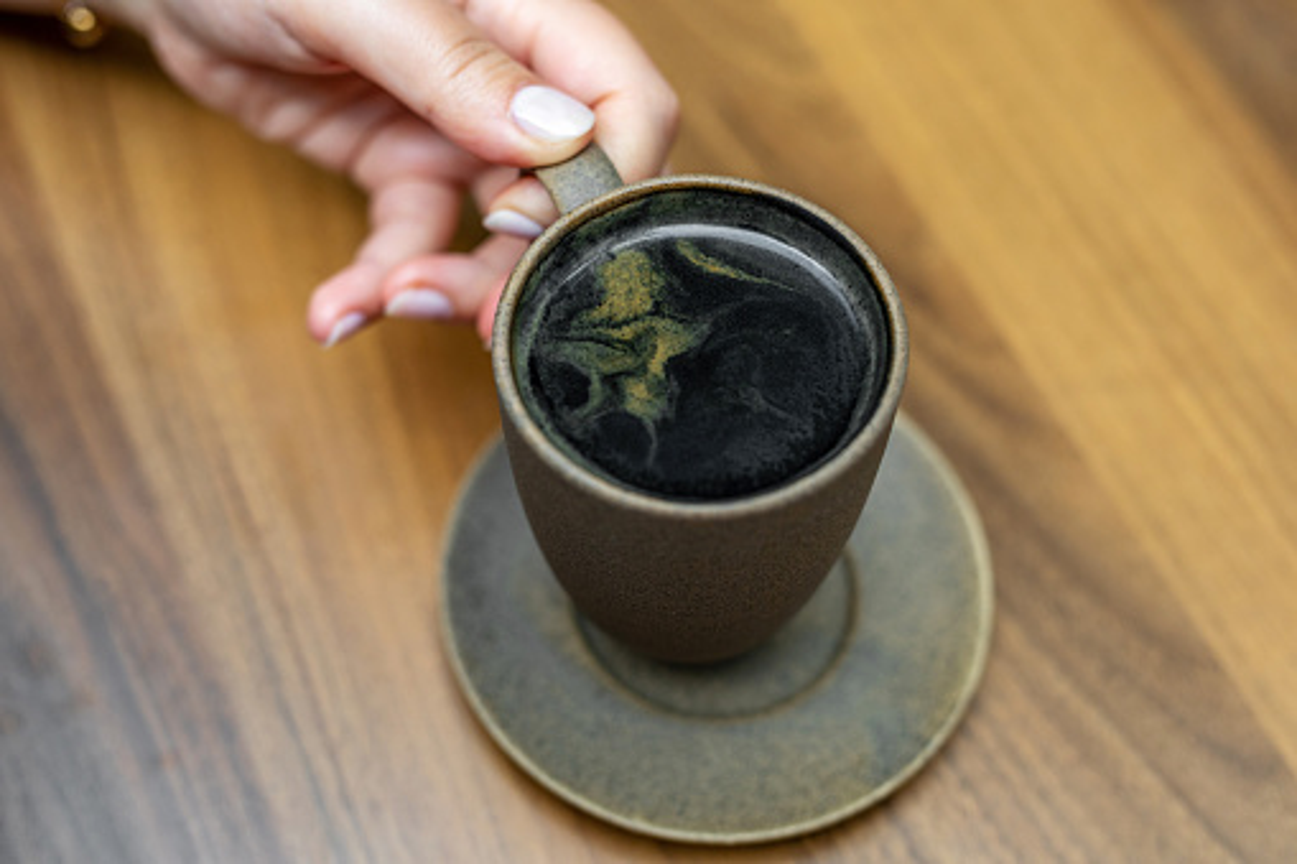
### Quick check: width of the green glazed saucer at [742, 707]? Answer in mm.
132

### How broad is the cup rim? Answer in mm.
82

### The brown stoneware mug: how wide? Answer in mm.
85

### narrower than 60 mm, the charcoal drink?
no

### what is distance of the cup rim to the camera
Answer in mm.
356

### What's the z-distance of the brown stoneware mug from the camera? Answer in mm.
376

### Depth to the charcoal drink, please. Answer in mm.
384

